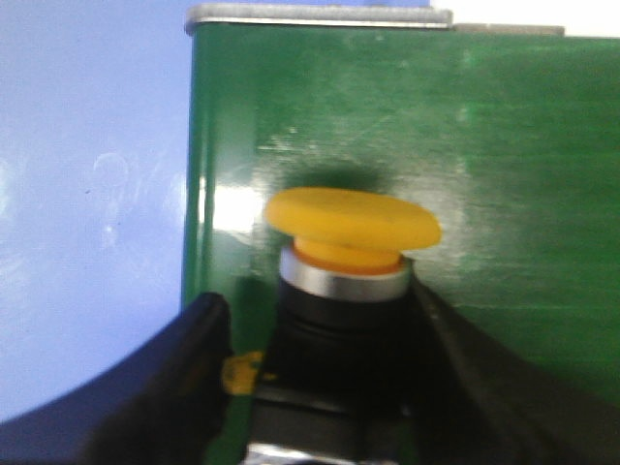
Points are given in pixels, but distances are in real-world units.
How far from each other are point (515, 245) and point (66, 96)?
19.7 cm

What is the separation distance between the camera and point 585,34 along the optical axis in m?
0.198

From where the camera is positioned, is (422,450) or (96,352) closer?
(422,450)

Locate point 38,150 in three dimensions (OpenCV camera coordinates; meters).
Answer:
(-0.124, -0.027, 0.217)

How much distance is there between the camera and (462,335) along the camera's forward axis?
94 mm

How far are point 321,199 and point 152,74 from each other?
0.139 metres

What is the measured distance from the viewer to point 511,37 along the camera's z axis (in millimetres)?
140

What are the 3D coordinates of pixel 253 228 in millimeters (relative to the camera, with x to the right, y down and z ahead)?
(-18, 5, 145)

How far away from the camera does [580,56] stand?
0.139 metres

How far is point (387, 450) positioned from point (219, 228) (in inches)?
3.05

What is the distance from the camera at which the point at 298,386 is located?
0.101 m

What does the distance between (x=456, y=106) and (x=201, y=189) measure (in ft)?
0.265

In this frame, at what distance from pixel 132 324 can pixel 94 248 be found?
0.125ft

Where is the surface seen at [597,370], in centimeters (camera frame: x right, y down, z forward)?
(8.3, 4.6, 13.9)

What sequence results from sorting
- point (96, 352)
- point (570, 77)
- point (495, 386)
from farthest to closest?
point (96, 352) → point (570, 77) → point (495, 386)

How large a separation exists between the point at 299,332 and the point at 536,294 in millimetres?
77

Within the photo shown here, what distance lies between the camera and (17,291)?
0.713 ft

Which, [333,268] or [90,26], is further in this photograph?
[90,26]

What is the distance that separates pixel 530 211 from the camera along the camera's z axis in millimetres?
140

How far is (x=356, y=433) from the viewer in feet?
0.313

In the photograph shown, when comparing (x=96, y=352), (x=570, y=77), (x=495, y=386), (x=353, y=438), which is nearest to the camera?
(x=495, y=386)

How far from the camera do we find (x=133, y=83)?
215mm

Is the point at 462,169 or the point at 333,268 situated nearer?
the point at 333,268
